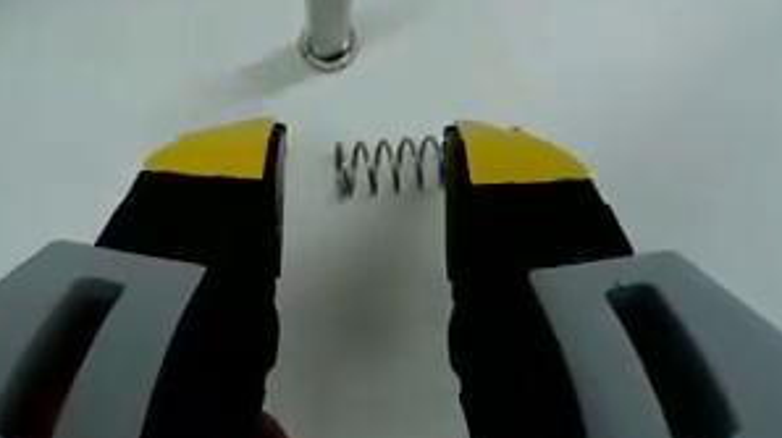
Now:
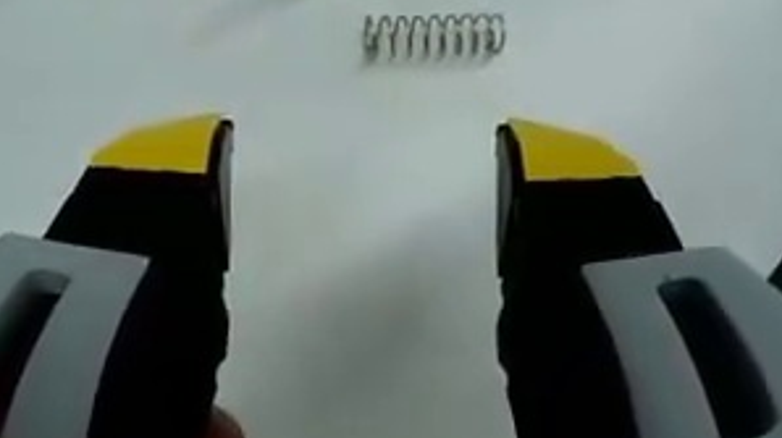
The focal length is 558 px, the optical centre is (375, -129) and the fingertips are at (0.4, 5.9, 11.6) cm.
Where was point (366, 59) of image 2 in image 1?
[342, 189]
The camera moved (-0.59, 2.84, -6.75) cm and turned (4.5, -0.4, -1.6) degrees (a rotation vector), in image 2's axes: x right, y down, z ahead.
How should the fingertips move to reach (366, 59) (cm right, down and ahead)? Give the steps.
Match in image 1: (342, 189)
Lens distortion: too large to triangulate
Estimated depth ≈ 19.9 cm
Right of the camera ≈ -0.3 cm
Down from the camera ≈ 7.0 cm
Offset = (right, down, depth) − fingertips = (-0.3, 7.0, 19.9) − (0.4, 5.9, 11.6) = (-0.7, 1.1, 8.3) cm
Between the fingers? no
